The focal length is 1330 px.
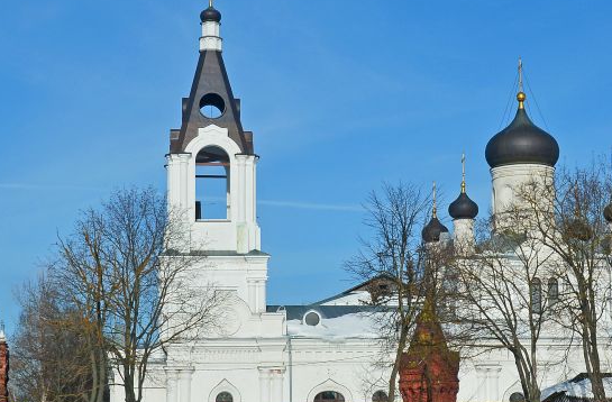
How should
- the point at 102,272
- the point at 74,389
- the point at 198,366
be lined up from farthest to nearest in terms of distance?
the point at 74,389
the point at 198,366
the point at 102,272

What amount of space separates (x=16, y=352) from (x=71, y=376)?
16218 mm

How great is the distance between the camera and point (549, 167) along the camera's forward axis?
6034cm

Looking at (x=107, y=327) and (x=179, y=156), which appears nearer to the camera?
(x=107, y=327)

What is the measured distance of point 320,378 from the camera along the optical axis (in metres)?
60.9

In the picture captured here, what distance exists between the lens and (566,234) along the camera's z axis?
38.7 metres

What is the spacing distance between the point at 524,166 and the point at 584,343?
71.2ft

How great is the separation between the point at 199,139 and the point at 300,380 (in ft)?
38.9

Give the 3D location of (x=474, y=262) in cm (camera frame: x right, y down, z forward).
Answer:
(573, 208, 4482)

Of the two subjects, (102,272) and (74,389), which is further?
(74,389)

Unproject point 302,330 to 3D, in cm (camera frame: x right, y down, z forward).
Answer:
(-15, 610, 6247)

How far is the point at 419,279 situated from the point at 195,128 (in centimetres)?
2330

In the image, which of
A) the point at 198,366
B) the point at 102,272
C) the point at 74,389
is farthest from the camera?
the point at 74,389

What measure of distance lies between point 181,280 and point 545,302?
14.6m

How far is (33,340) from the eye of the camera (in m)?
77.4

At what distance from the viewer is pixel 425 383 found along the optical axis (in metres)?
37.2

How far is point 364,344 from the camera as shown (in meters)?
60.8

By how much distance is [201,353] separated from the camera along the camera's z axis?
60.1 meters

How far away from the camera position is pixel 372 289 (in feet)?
138

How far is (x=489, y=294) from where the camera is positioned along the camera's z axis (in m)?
41.2

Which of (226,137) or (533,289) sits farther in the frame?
(226,137)

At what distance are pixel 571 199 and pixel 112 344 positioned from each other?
14.7 meters

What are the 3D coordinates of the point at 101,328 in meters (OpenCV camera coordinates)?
(-6.02, 3.77, 39.73)
